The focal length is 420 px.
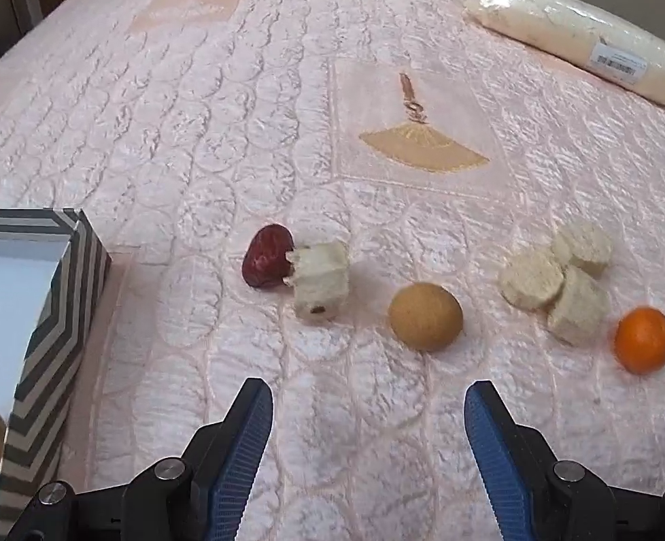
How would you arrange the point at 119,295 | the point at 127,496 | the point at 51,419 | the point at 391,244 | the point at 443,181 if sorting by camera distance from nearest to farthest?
the point at 127,496 < the point at 51,419 < the point at 119,295 < the point at 391,244 < the point at 443,181

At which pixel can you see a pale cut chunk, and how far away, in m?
(318, 281), 0.151 m

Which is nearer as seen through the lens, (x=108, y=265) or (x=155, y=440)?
(x=155, y=440)

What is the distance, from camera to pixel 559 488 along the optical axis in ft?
0.21

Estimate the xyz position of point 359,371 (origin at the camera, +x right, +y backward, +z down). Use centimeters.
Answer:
(1.0, -15.5, 3.8)

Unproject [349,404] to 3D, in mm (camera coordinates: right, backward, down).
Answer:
(6, -148, 49)

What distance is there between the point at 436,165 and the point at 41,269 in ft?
0.70

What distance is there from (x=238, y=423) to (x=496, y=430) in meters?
0.06

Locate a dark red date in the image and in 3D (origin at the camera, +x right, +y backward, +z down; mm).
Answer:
(266, 255), at (-26, -163, -6)

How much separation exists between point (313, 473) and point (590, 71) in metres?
0.42

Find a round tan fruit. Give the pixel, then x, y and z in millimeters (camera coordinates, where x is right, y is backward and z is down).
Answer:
(425, 316), at (33, -148, 16)

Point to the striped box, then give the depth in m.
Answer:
[53,349], 0.125 m

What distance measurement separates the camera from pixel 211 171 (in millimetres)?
206

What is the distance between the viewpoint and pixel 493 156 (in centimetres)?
23.3

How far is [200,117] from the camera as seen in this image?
23.2 cm

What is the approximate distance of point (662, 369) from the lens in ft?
0.52

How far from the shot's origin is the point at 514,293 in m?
0.17

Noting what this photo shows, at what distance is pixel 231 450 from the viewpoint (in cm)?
8.6

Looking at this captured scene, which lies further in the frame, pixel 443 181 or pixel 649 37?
pixel 649 37

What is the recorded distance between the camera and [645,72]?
0.939ft

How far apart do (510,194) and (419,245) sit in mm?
70

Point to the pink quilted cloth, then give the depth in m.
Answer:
(235, 117), 0.234 m
